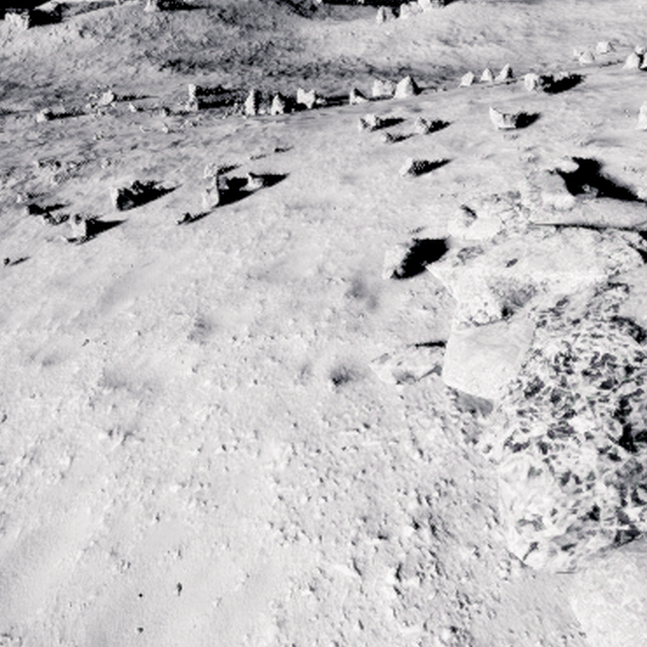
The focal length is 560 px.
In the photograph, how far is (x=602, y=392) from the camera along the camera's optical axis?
3.54 m

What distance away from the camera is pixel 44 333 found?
8.22 m

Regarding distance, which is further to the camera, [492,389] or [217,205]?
[217,205]

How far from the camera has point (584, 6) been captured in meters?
66.8

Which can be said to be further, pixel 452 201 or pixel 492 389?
pixel 452 201

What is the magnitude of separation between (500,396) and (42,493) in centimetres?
418

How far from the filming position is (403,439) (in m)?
4.41

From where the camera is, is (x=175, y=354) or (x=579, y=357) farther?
(x=175, y=354)

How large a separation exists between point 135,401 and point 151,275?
3.15 m

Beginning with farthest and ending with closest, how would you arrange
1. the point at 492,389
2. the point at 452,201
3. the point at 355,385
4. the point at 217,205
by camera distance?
1. the point at 217,205
2. the point at 452,201
3. the point at 355,385
4. the point at 492,389

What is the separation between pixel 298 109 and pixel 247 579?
88.9 ft

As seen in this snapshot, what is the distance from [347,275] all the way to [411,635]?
412 centimetres

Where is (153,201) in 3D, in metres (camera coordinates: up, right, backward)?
(2.71, -3.65, -12.35)

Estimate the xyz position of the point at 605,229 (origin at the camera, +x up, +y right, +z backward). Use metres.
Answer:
(0.85, 2.57, -4.78)

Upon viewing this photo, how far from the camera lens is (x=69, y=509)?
5.25 meters

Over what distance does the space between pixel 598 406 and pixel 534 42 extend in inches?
2628

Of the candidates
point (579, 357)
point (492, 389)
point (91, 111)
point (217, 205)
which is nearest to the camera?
point (579, 357)

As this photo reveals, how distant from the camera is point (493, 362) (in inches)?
167

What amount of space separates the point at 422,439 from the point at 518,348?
3.32 ft

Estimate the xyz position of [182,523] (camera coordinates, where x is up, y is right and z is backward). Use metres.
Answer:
(-1.50, -1.05, -4.65)

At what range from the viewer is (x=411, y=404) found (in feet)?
15.2

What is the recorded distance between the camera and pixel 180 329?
7.05 m

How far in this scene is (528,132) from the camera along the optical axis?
8.56m
